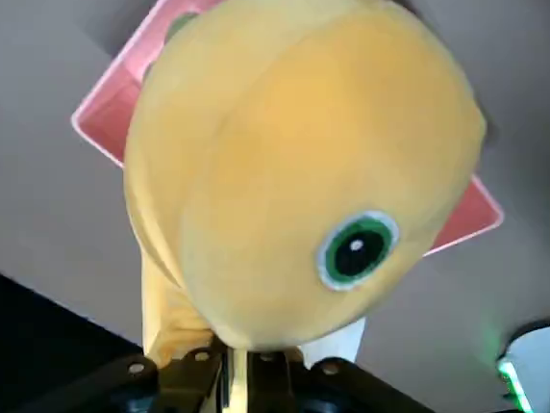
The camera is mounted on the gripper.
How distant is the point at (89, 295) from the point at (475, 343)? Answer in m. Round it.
roughly 0.69 metres

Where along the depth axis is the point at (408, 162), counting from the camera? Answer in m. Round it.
Approximately 0.09 metres.

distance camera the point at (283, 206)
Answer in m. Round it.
That's 0.09 metres.

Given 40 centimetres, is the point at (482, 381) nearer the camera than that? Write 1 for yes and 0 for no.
0

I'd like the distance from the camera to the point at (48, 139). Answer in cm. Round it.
Approximately 47 centimetres.

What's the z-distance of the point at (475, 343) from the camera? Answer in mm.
Around 619 millimetres.

